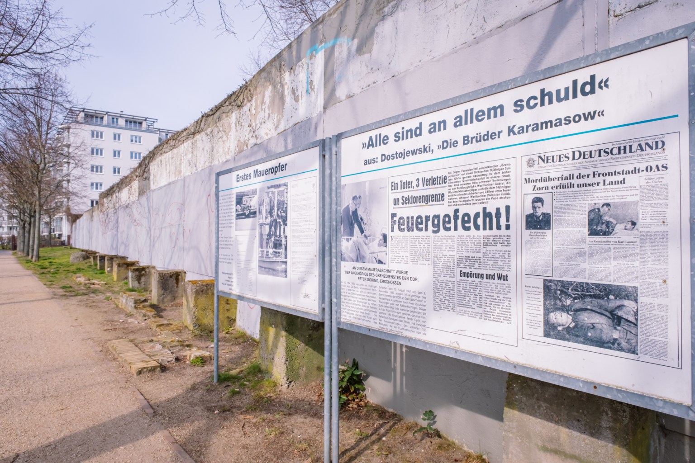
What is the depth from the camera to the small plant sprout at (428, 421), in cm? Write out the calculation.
Opposite edges: (430, 409), (430, 437)
Real span across the line of sight ≈ 23.0 cm
Apparent span = 437 - 409 = 28 px
Focal length ≈ 430 px
Distance = focal length × real span / apparent span = 430 × 23.0 / 28 = 353.2 cm
